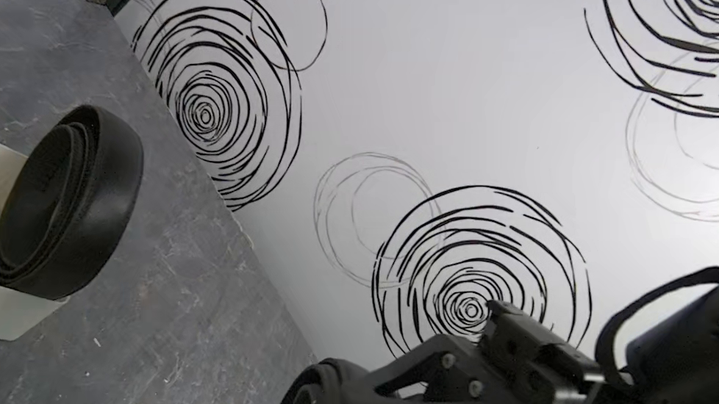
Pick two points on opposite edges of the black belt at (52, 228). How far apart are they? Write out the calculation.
Real span: about 13.1 cm
Edge pixels: (10, 287), (128, 125)
Span in the image = sqrt((128 - 10)^2 + (287 - 125)^2) = 200 px
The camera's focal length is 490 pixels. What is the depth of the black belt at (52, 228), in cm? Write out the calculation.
Distance from the camera = focal length * real span / span in the image = 490 * 13.1 / 200 = 32.1 cm
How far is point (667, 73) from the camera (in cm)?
59.5
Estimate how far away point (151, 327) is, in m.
0.519
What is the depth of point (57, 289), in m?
0.340
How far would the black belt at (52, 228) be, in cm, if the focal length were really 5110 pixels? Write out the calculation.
Distance from the camera = focal length * real span / span in the image = 5110 * 13.1 / 200 = 334.7 cm
